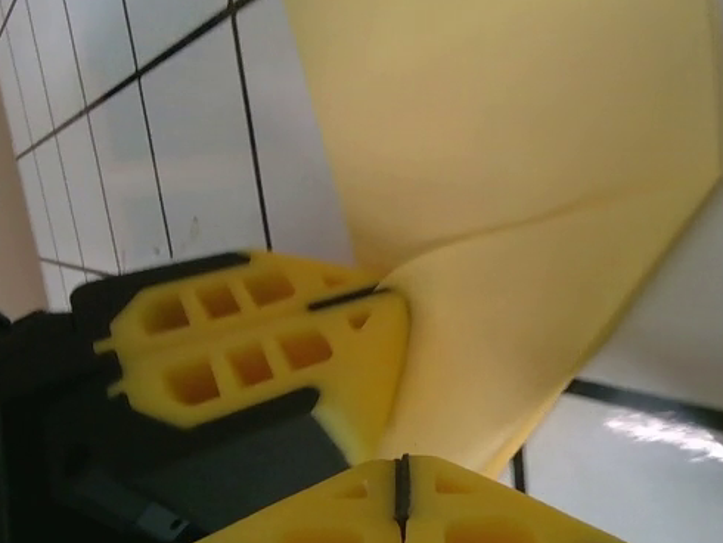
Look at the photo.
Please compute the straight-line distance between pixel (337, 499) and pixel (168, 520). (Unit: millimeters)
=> 56
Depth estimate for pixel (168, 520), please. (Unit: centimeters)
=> 11.5
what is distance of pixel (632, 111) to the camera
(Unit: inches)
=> 3.5
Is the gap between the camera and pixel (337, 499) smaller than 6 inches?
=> yes
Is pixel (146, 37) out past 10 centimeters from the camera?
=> yes
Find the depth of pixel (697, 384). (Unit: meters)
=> 0.090
